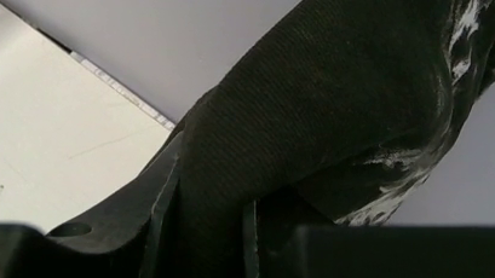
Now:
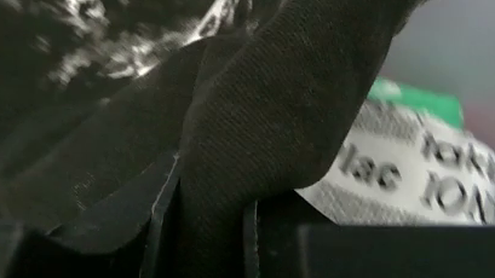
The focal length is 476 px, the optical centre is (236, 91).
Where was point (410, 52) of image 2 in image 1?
out of view
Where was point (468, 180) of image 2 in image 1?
out of view
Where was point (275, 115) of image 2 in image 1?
moved
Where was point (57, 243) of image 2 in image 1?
on the gripper
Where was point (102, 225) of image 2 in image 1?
on the gripper
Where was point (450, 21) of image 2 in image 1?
out of view
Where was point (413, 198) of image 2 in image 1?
out of view
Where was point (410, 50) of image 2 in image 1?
out of view
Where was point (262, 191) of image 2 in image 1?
on the gripper
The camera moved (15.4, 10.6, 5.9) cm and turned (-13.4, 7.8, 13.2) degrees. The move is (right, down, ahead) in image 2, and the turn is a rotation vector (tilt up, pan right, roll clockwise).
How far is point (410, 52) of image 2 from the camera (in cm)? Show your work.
Same point in image 1: out of view, so can't triangulate
Estimated depth ≈ 35.6 cm
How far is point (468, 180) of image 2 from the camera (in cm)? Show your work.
Same point in image 1: out of view, so can't triangulate
Estimated depth ≈ 26.7 cm
